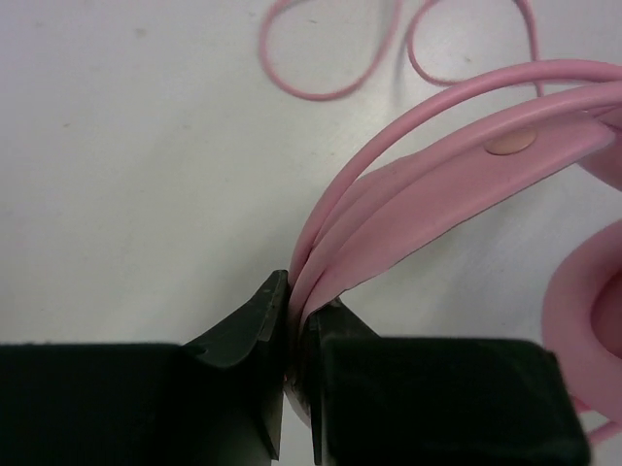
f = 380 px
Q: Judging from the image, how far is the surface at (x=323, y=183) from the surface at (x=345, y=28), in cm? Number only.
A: 12.5
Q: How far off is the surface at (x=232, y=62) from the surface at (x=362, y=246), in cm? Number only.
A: 26.3
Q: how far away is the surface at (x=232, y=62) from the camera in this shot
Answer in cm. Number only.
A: 30.8
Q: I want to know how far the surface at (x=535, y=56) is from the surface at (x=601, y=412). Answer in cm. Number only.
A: 27.3
